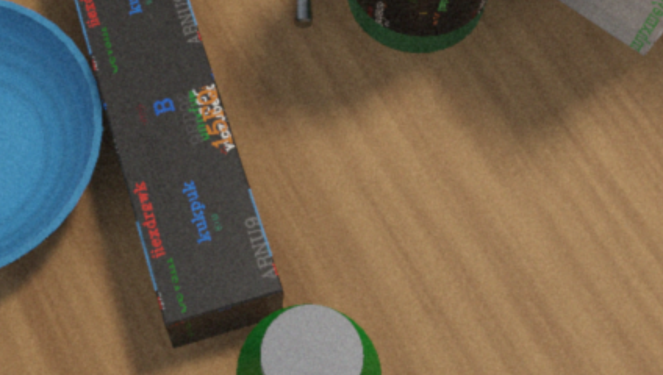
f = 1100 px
Q1. How much distance separates the camera from the point at x=465, y=55? Reply in plain English.
A1. Roughly 47.6 cm.

Q2. How far off is the point at x=432, y=14 from the point at x=465, y=25? Reply in plain English.
A2. About 2.6 cm.

Q3. Tell me the distance from the viewpoint to the point at x=108, y=64. Reply in plain English.
A3. About 42.5 cm from the camera.

Q4. what depth is the point at x=230, y=324 at
Reply in plain English.
A4. Somewhere near 41.6 cm.

Q5. Guess how far the point at x=218, y=33 is from the lens. Reply in plain English.
A5. It's roughly 47.4 cm from the lens.

Q6. What's the z-distance of the point at x=432, y=14 from the camera? Reply in plain English.
A6. The point at x=432, y=14 sits about 44.4 cm away.

Q7. How far away does the point at x=125, y=166 sit from the point where this was shot? Reply in plain English.
A7. Somewhere near 41.0 cm.

